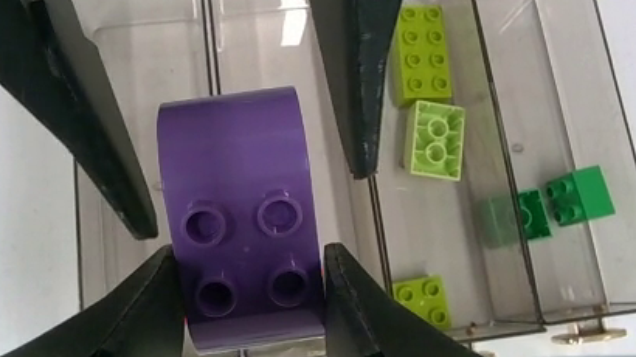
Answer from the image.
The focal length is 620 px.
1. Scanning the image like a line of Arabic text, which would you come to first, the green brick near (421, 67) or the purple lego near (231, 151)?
the green brick
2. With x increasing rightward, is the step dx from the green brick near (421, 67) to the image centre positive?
no
